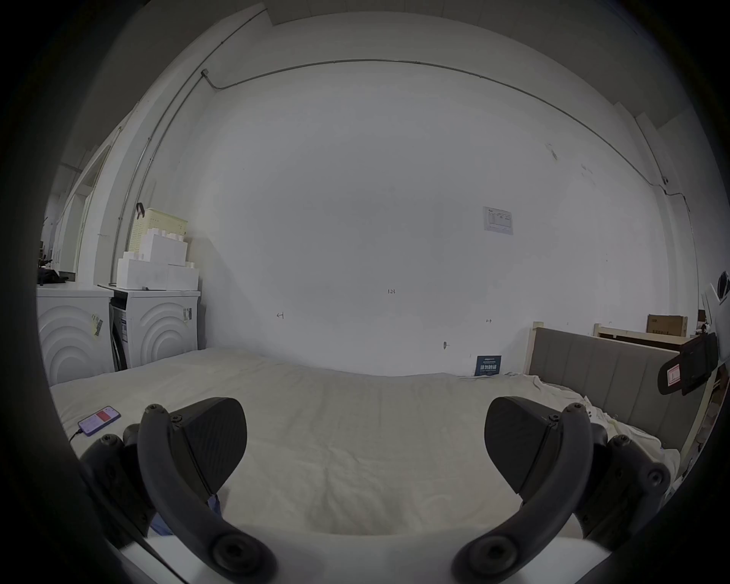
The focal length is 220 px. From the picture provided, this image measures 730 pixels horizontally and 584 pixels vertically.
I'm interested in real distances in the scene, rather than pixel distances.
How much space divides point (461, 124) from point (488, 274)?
1139mm

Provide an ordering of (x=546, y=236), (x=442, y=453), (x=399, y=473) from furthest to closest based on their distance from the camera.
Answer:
(x=546, y=236) > (x=442, y=453) > (x=399, y=473)

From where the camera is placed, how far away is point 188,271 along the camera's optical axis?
108.2 cm

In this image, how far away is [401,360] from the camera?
3.851 feet

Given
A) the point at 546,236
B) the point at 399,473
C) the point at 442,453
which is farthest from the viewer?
the point at 546,236

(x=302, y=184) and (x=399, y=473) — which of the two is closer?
(x=399, y=473)

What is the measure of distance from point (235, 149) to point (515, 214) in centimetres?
215.0

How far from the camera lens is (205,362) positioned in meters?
0.861

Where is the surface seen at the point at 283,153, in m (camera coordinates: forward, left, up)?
(1.241, 0.575, 0.979)

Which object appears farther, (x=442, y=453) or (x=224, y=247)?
(x=224, y=247)

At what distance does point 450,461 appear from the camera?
42.3 centimetres

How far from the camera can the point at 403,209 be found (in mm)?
1193

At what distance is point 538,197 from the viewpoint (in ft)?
3.749

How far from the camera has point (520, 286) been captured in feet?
3.759

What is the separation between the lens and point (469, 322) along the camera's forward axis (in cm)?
116.2

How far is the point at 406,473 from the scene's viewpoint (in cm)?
39.0

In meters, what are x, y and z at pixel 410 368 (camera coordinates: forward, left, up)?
(1.169, -0.259, -0.439)

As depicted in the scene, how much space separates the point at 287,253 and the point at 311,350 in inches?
23.61

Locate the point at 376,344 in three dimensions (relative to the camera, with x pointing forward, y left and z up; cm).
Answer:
(118.4, -6.1, -29.0)

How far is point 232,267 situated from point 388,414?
4.169 ft

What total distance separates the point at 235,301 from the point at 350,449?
3.853 ft

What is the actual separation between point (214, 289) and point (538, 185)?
2483 millimetres
